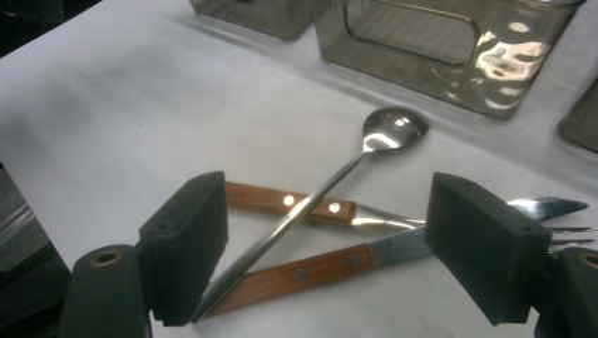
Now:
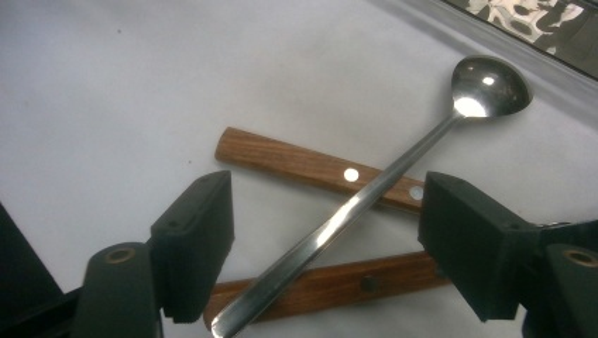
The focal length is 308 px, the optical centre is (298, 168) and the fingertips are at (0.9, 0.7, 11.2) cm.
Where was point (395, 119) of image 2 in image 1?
[326, 158]
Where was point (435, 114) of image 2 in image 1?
[355, 152]
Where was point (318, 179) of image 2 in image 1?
[265, 206]
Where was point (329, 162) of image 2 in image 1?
[274, 194]
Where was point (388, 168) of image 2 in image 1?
[315, 192]
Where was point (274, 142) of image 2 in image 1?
[237, 185]
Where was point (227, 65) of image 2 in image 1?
[211, 137]
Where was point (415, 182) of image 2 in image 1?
[333, 200]
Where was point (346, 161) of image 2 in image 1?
[286, 191]
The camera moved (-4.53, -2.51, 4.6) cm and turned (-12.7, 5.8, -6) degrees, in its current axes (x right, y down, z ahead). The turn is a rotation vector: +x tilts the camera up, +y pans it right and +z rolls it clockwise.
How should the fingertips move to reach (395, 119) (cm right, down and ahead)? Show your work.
In image 1: (326, 158)
Lens distortion: small
Without the rotation = (326, 158) rotated by (12.7, -5.8, 6) degrees = (300, 90)
Disparity in x = 300 - 395 = -95 px
Pixels from centre = 300 - 298 = 2 px
Depth = (focal length × move right - pixels from centre × move ahead) / disparity = (308 × (-4.53) - 2 × 4.6) / (-95) = (-1395.24 - 9.2) / (-95) = -1404.44 / (-95) = 14.8 cm
Right of the camera = (x - centre x) × depth / focal length = (395 - 298) × 14.8 / 308 = 4.7 cm
Down from the camera = (y - centre y) × depth / focal length = (119 - 168) × 14.8 / 308 = -2.4 cm
From the fingertips = (right, down, depth) - fingertips = (4.7, -2.4, 14.8) - (0.9, 0.7, 11.2) = (3.8, -3.1, 3.6) cm
Between the fingers? no
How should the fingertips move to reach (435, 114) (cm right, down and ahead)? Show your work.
In image 1: (355, 152)
Lens distortion: small
Without the rotation = (355, 152) rotated by (12.7, -5.8, 6) degrees = (330, 87)
Disparity in x = 330 - 435 = -105 px
Pixels from centre = 330 - 298 = 32 px
Depth = (focal length × move right - pixels from centre × move ahead) / disparity = (308 × (-4.53) - 32 × 4.6) / (-105) = (-1395.24 - 147.2) / (-105) = -1542.44 / (-105) = 14.7 cm
Right of the camera = (x - centre x) × depth / focal length = (435 - 298) × 14.7 / 308 = 6.5 cm
Down from the camera = (y - centre y) × depth / focal length = (114 - 168) × 14.7 / 308 = -2.6 cm
From the fingertips = (right, down, depth) - fingertips = (6.5, -2.6, 14.7) - (0.9, 0.7, 11.2) = (5.6, -3.3, 3.5) cm
Between the fingers? no
